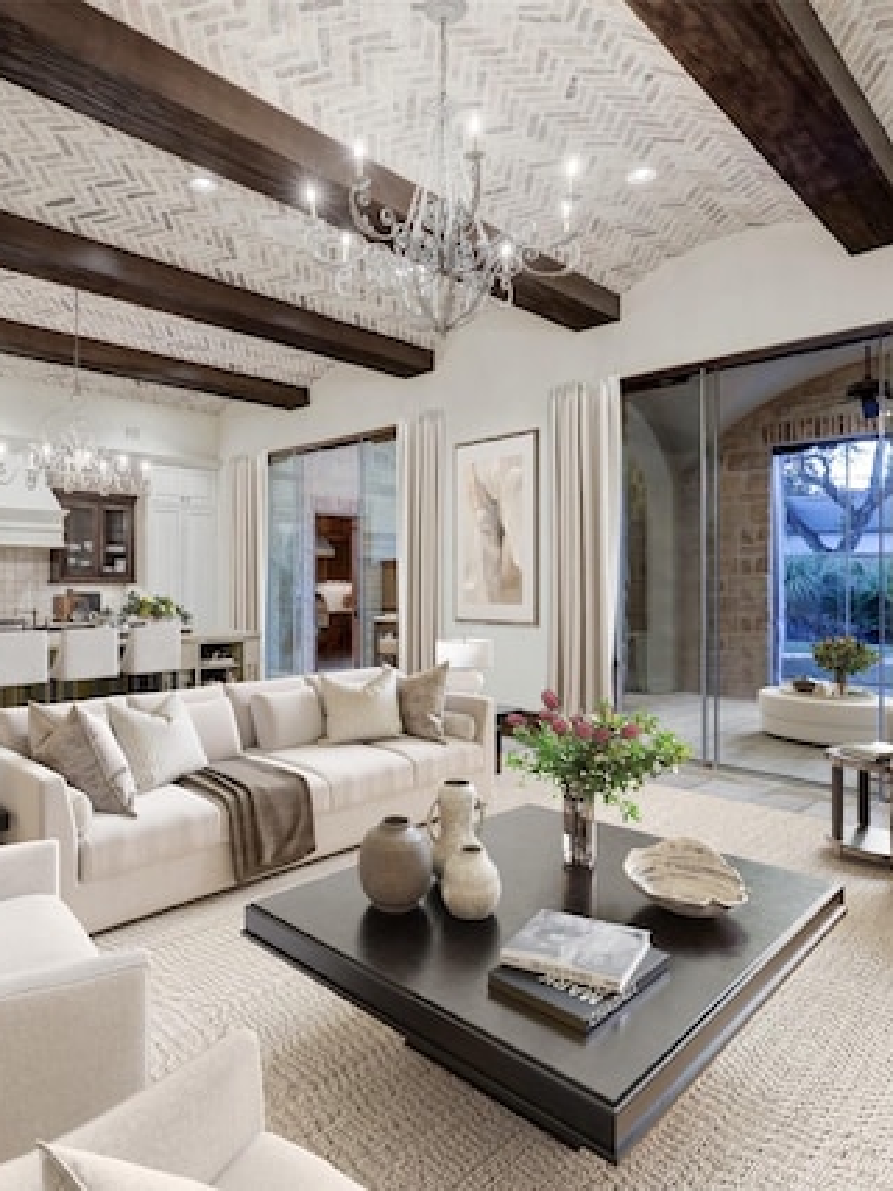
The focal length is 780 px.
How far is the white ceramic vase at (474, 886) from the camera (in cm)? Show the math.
Edges: (471, 841), (471, 922)
Physical size ≈ 21.4 cm
Apparent size = 922 - 841 = 81 px
Distance from the camera = focal length * physical size / apparent size = 780 * 21.4 / 81 = 206.1 cm
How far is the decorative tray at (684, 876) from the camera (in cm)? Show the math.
Edges: (634, 848), (733, 910)
Physical size ≈ 32.9 cm
Apparent size = sqrt((733 - 634)^2 + (910 - 848)^2) = 117 px
Distance from the camera = focal length * physical size / apparent size = 780 * 32.9 / 117 = 219.3 cm
